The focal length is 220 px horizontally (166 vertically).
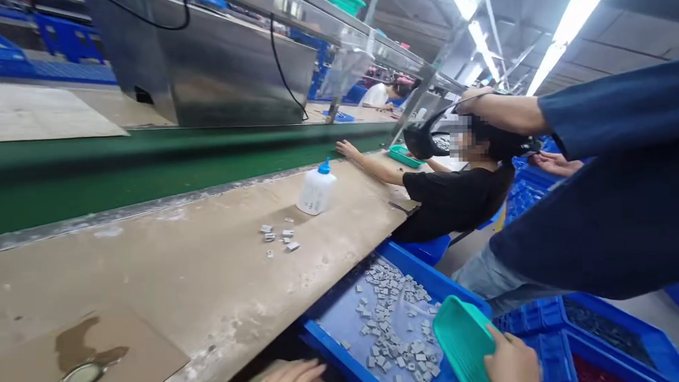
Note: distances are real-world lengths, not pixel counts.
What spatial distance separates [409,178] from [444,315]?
56.1cm

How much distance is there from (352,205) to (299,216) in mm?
180

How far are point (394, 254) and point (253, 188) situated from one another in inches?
21.62

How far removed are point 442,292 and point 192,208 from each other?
0.763m

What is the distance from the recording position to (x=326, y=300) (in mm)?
563

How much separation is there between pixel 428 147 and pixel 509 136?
0.306 m

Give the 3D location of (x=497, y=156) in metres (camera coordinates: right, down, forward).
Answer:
(0.526, -0.148, 0.714)

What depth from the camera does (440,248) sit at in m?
0.967

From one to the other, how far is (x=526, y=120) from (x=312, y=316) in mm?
766

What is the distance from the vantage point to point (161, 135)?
0.758 metres

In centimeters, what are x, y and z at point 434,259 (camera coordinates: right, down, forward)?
(42.5, 40.4, 90.0)

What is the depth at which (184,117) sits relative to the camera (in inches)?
32.81

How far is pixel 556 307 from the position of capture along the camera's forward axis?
3.422 feet

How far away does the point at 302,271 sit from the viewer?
16.75 inches

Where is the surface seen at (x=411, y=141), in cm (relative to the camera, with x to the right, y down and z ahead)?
(21.1, -18.4, 64.1)

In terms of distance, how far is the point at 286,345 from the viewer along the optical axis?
25.72 inches

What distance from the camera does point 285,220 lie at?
0.535 meters

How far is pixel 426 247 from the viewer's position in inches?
37.01
